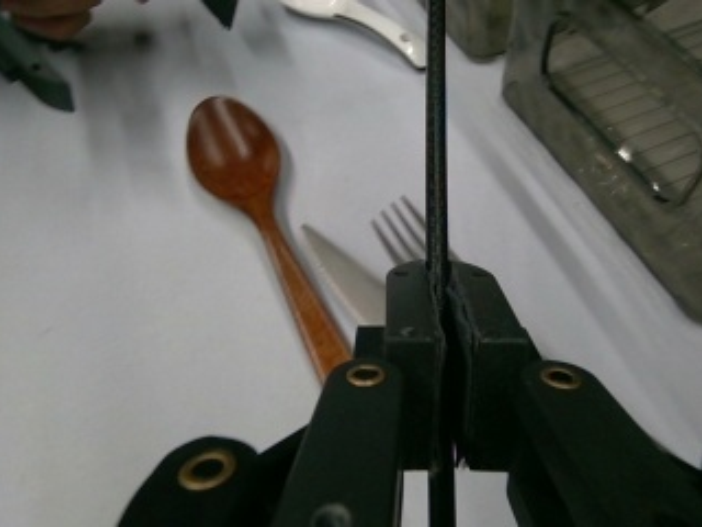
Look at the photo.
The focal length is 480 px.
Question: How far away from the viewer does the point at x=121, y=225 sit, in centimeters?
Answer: approx. 23.1 cm

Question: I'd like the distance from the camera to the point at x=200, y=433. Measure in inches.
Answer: approx. 6.7 in

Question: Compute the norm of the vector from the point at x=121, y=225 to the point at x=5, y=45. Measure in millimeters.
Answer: approx. 82 mm

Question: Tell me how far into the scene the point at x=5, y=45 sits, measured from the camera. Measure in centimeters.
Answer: approx. 20.2 cm

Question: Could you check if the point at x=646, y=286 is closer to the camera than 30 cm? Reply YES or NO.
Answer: YES

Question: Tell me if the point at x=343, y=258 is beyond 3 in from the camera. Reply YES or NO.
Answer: YES

